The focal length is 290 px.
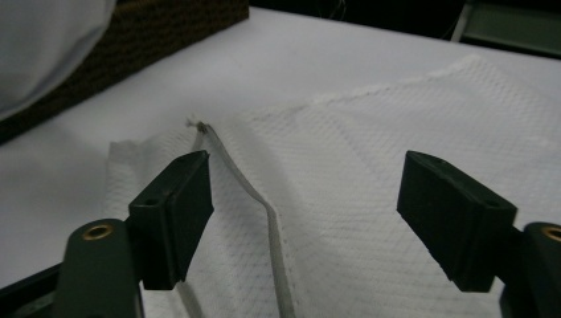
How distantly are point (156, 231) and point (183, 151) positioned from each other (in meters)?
0.17

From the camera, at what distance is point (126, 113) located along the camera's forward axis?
0.939 feet

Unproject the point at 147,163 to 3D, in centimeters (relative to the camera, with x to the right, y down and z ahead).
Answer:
(-10.4, 0.4, 22.6)

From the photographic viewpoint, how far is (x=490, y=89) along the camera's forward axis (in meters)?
0.28

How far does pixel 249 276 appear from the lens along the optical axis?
0.520ft

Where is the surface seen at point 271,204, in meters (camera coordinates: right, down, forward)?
(-0.005, 0.030, 0.190)

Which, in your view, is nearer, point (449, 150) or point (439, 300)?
point (439, 300)

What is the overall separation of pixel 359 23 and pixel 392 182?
5.536 ft

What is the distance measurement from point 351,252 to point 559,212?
0.14 meters

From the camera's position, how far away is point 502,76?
283 mm

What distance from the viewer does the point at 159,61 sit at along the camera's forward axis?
1.192ft

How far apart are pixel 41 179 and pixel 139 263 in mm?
221

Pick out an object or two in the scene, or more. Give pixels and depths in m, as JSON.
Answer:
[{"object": "flat white waffle-textured cloth", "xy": [371, 199], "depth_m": 0.192}]

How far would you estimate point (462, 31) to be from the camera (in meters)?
1.34

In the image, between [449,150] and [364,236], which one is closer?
[364,236]

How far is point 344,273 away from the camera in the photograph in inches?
6.21

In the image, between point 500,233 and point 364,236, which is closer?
point 500,233

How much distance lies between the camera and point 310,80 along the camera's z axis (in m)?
0.31
